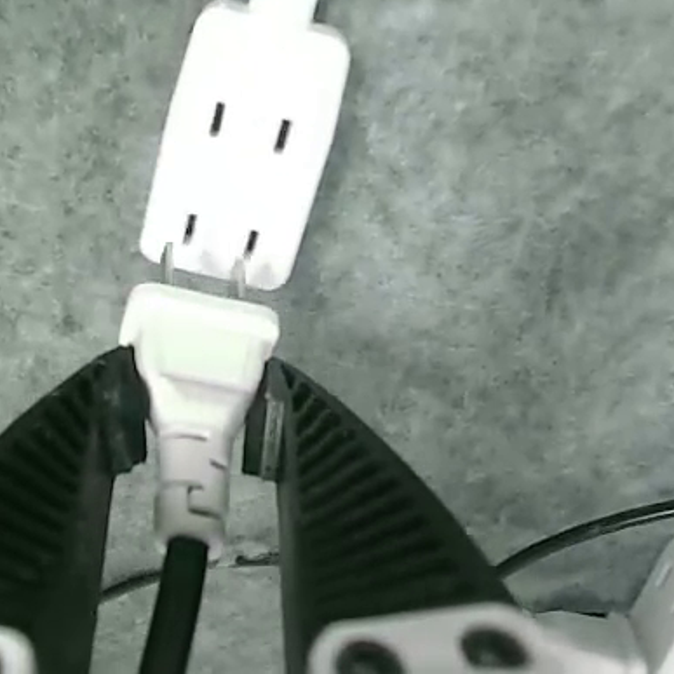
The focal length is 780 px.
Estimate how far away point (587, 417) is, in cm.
18.7
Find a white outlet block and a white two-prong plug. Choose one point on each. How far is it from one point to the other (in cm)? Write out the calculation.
White outlet block: pixel (251, 159), depth ≈ 13.8 cm
White two-prong plug: pixel (194, 342), depth ≈ 12.8 cm
Offset in the image plane ≈ 3.3 cm
Depth offset = 13.8 - 12.8 = 1.0 cm
Total distance = sqrt(offset in the image plane^2 + depth offset^2) = sqrt(3.3^2 + 1.0^2) = 3.4 cm
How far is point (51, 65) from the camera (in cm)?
16.2
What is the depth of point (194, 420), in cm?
12.4
